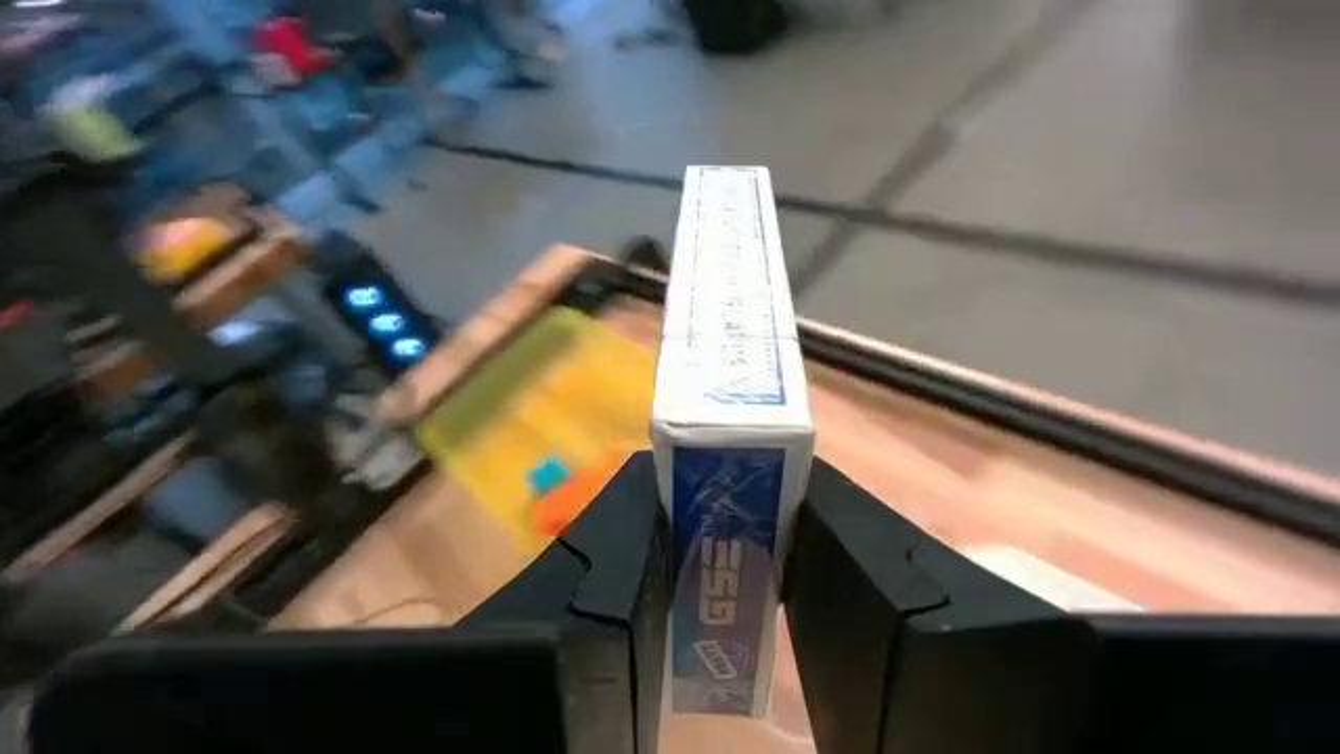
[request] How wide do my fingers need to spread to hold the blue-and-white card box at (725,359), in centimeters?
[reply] 1.7 centimeters
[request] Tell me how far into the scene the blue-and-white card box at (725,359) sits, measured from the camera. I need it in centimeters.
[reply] 8.5 centimeters
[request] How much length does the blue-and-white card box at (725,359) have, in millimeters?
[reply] 98 millimeters
